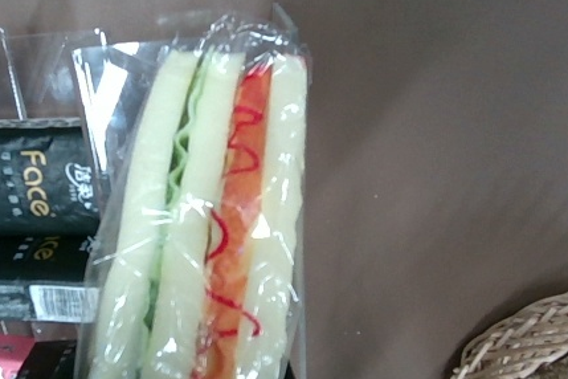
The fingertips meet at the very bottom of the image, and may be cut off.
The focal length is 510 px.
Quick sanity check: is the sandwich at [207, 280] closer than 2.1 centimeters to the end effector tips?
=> no
